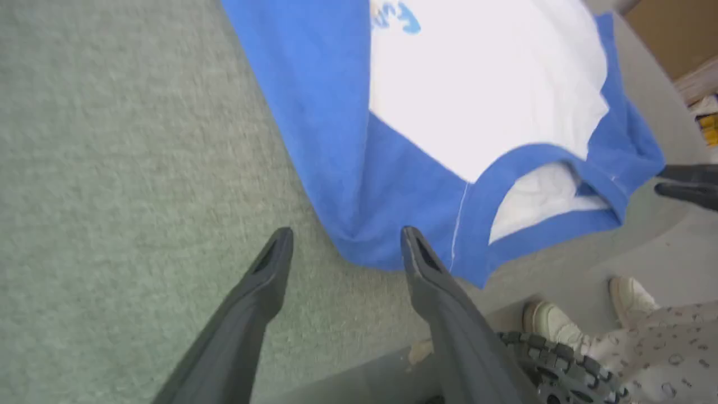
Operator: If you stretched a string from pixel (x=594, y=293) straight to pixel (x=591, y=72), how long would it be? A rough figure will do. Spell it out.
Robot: Sixty-eight centimetres.
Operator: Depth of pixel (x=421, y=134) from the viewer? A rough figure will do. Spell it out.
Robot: Fifteen centimetres.
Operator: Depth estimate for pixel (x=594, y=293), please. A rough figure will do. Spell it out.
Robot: Sixty-six centimetres.
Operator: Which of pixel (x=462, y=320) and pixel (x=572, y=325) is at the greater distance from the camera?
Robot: Pixel (x=572, y=325).
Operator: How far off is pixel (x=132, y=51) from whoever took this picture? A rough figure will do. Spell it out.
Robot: Eleven centimetres.
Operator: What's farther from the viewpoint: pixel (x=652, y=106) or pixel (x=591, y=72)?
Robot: Pixel (x=652, y=106).
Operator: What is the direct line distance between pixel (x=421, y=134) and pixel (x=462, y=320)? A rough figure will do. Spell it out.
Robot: Ten centimetres.
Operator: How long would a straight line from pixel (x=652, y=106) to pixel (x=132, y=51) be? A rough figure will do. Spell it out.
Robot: Forty-six centimetres.
